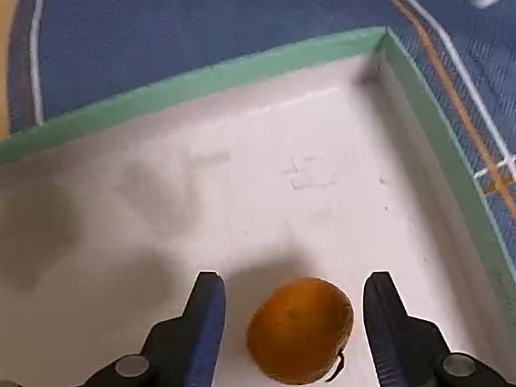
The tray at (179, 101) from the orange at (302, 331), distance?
In the real scene, the tray at (179, 101) and the orange at (302, 331) are separated by 4.1 inches, point to point.

